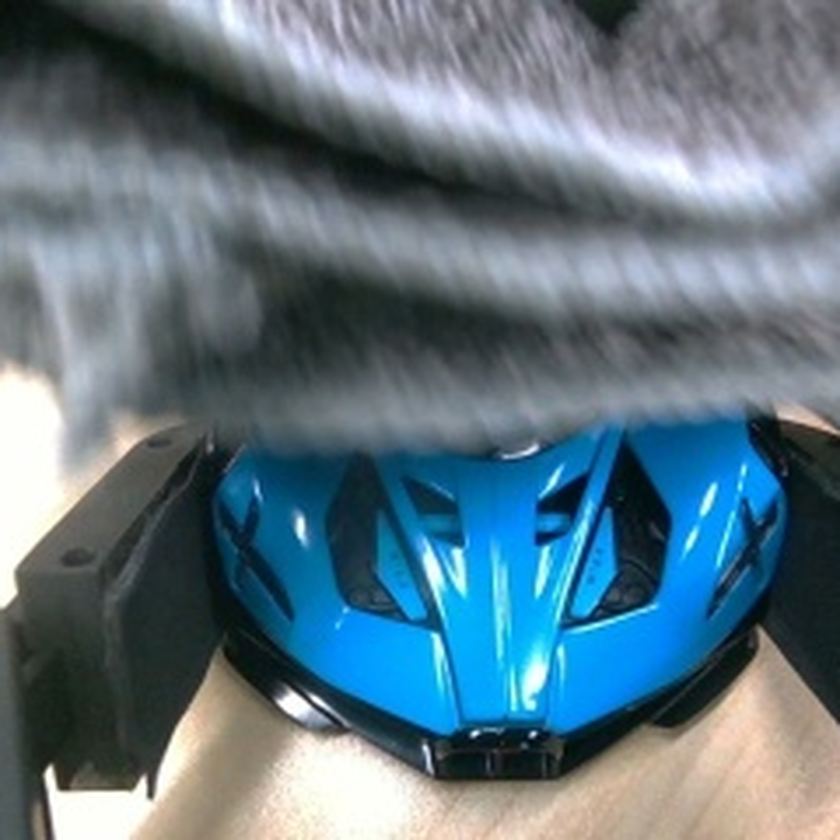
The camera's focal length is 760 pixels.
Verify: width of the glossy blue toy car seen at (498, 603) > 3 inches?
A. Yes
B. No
B
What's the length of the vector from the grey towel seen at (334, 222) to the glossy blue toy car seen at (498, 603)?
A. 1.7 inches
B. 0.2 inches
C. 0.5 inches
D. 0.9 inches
A
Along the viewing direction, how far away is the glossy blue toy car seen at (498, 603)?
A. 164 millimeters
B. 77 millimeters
B
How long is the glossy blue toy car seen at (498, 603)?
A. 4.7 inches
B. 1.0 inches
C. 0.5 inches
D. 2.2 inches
D
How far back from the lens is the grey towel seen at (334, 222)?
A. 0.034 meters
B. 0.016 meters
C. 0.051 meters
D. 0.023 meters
C
